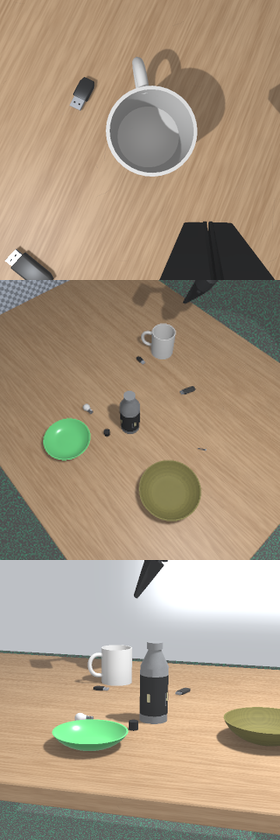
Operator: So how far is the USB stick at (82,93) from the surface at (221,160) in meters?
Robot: Roughly 0.174 meters
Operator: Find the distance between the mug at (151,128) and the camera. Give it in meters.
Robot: Roughly 0.304 meters
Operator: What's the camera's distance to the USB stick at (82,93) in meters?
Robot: Roughly 0.302 meters
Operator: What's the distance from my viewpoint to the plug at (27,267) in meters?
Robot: Roughly 0.293 meters
